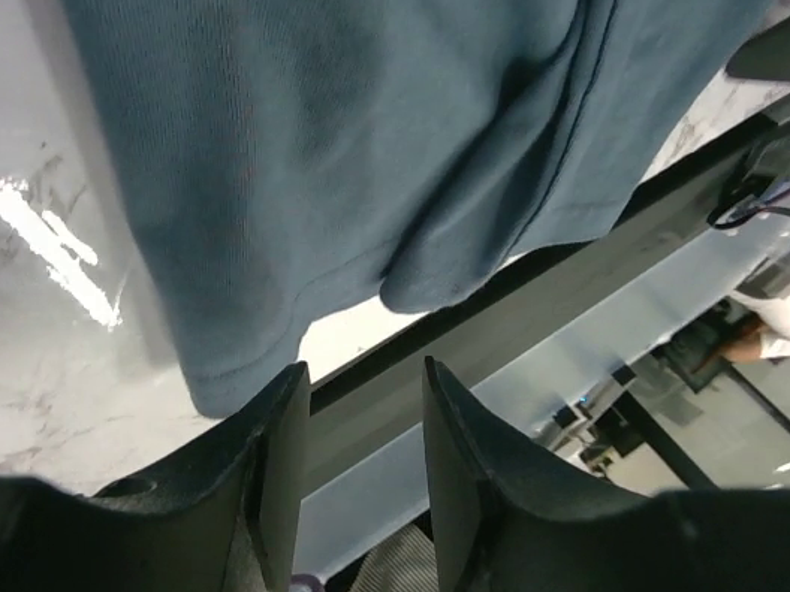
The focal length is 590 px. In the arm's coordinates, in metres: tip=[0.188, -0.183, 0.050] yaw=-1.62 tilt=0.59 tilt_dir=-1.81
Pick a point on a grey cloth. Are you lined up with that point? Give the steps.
Grey cloth: pixel (344, 120)
Where the gripper would land: (295, 281)
Offset right in the image ≈ 0.017 m
Offset up in the image ≈ 0.050 m
Image right, in the arm's axes = (cos(yaw), sin(yaw)) = (cos(-1.62), sin(-1.62)) = (-0.049, -0.999)
Image up, in the arm's axes = (-sin(yaw), cos(yaw)) = (0.999, -0.049)
Move = offset right · image right + offset up · image up = 0.017 · (-0.049, -0.999) + 0.050 · (0.999, -0.049) = (0.049, -0.019) m
Target = tip + move = (0.188, -0.183) + (0.049, -0.019) = (0.237, -0.202) m
Length of the move = √(0.049² + (-0.019)²) = 0.053 m
Lined up (within 0.02 m)? 0.053 ≥ 0.02, so no
